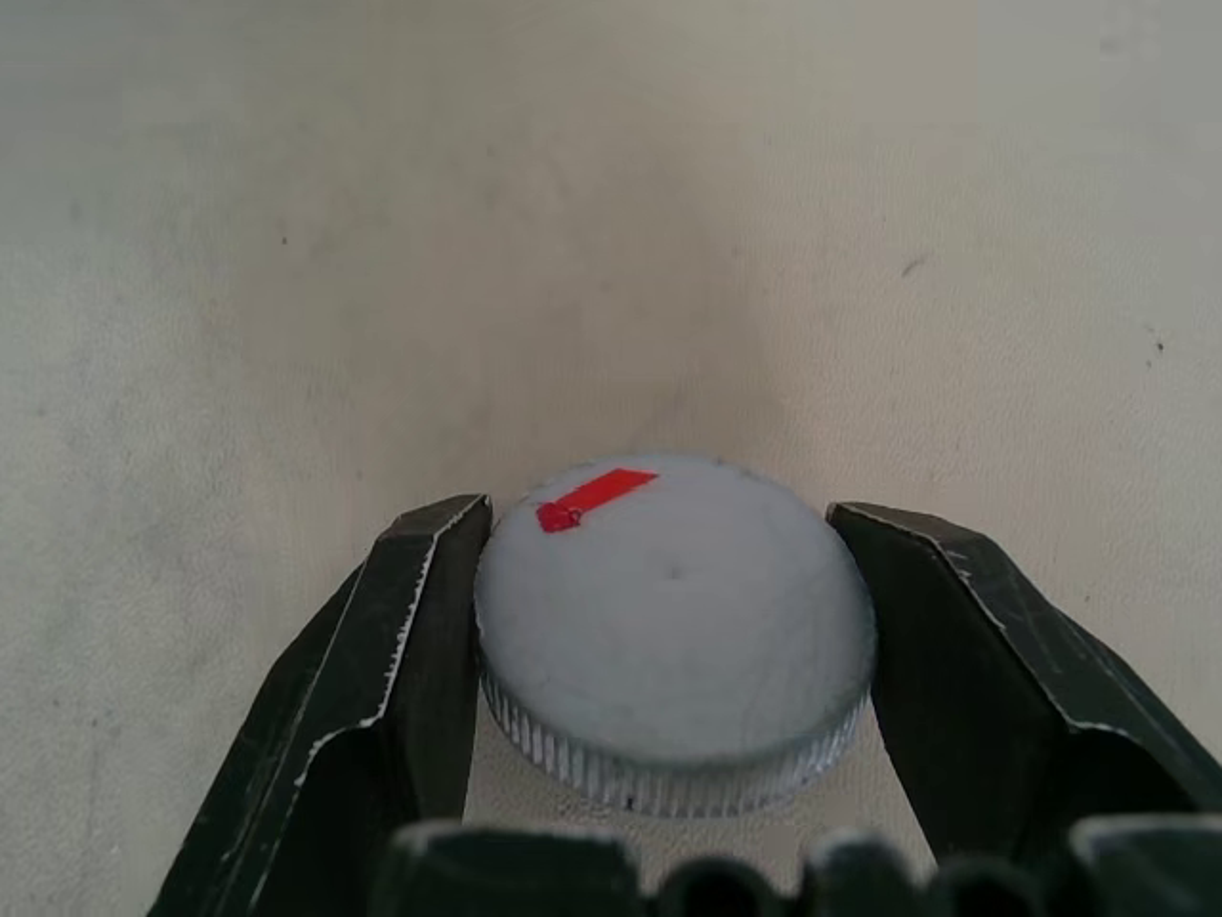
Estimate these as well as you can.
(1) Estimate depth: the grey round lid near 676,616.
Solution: The camera is 0.080 m from the grey round lid near 676,616.
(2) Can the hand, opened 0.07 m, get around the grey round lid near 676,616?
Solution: yep
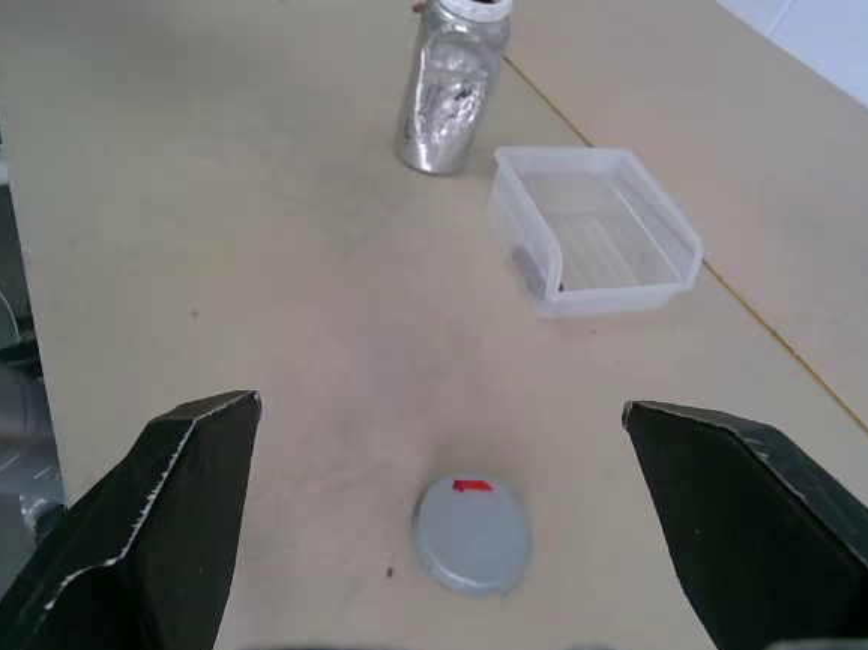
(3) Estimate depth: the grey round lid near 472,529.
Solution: The camera is 0.235 m from the grey round lid near 472,529.
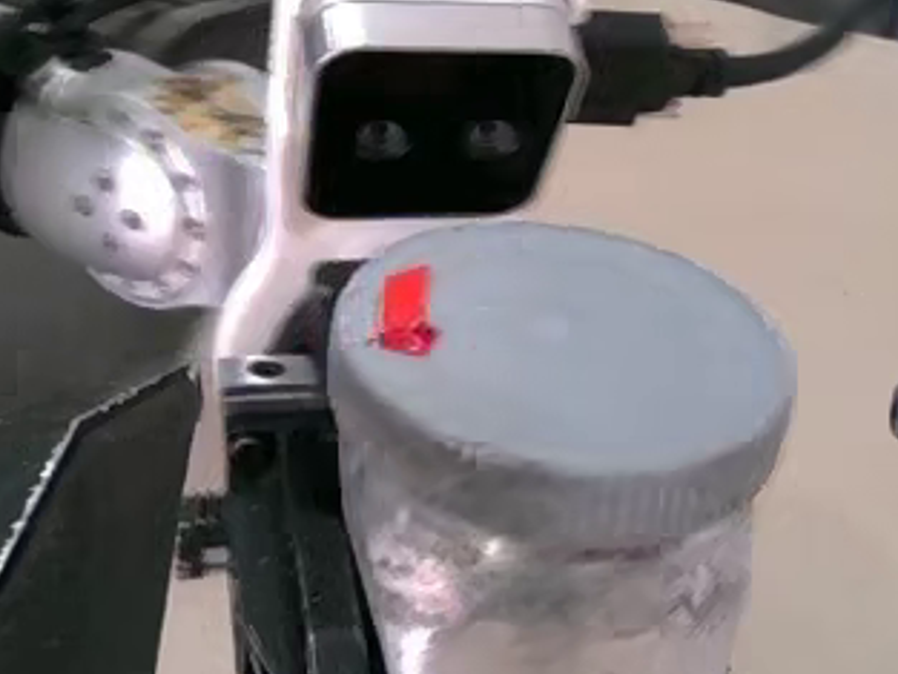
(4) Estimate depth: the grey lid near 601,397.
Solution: The camera is 0.106 m from the grey lid near 601,397.
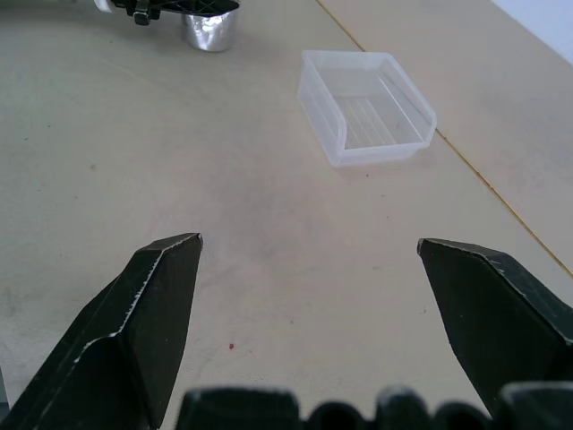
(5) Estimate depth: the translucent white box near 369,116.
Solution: The camera is 0.346 m from the translucent white box near 369,116.
